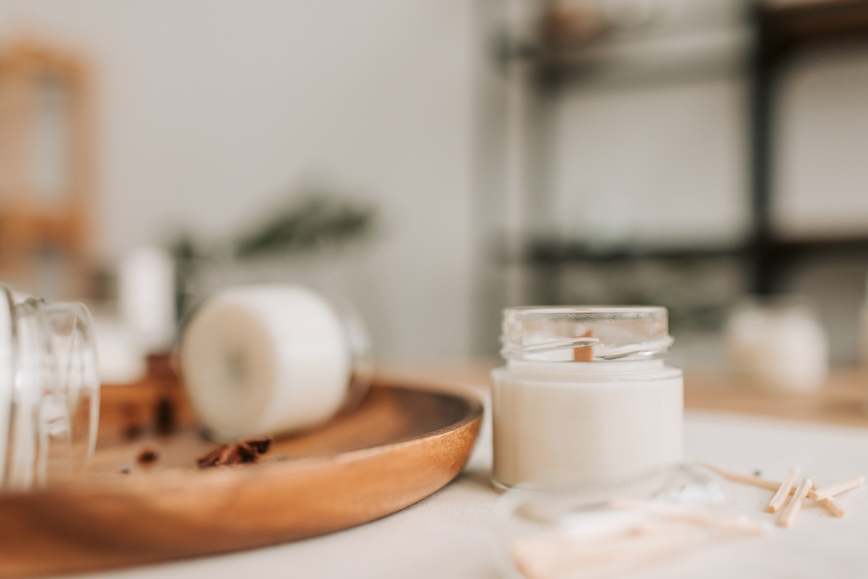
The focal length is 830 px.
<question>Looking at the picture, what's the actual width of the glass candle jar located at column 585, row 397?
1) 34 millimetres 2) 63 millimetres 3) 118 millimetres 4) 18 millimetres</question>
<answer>2) 63 millimetres</answer>
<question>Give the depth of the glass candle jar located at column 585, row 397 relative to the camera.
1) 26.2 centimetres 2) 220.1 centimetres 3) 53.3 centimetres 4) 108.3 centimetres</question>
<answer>1) 26.2 centimetres</answer>
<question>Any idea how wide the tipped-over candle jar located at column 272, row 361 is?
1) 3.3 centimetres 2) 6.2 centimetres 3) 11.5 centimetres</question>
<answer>2) 6.2 centimetres</answer>
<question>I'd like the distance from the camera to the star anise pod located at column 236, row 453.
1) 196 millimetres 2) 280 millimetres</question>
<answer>2) 280 millimetres</answer>
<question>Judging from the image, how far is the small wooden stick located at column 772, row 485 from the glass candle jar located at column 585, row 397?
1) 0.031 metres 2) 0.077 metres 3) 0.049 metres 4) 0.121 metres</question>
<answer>2) 0.077 metres</answer>
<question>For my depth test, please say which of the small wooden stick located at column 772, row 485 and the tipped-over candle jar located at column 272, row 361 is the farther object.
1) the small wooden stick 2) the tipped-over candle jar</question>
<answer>2) the tipped-over candle jar</answer>
